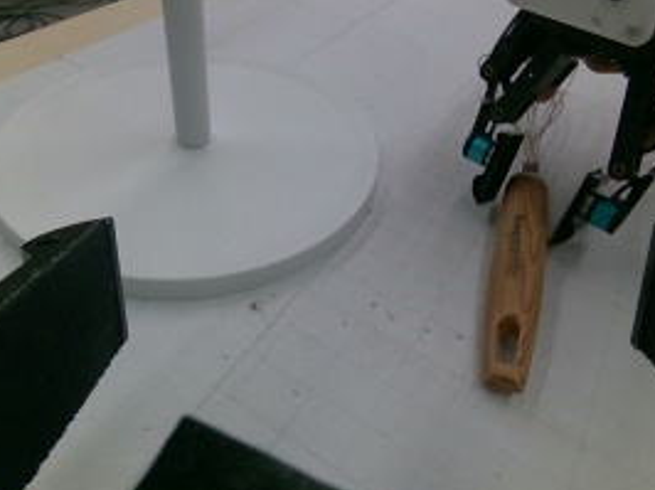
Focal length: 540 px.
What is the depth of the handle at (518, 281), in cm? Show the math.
Real size ~ 2.3 cm
Edges: (488, 279), (542, 284)
Size in pixels = sqrt((542 - 488)**2 + (284 - 279)**2) = 54 px
Depth = focal length * real size / size in pixels = 540 * 2.3 / 54 = 23.0 cm
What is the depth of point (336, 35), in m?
0.448
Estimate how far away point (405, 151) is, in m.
0.331
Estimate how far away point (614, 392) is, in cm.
21.6
